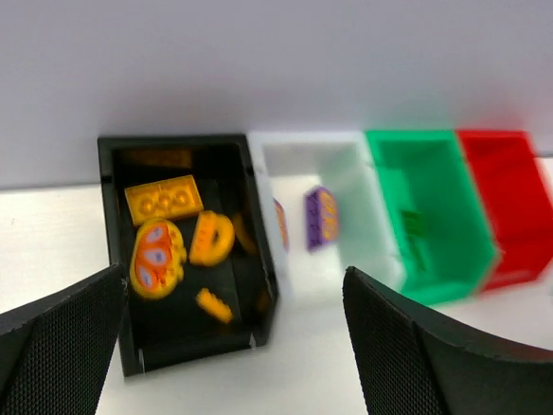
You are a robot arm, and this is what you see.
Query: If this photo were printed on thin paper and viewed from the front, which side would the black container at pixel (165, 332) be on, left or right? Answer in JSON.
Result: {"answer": "left"}
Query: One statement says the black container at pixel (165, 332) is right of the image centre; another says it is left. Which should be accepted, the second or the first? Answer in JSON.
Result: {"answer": "the second"}
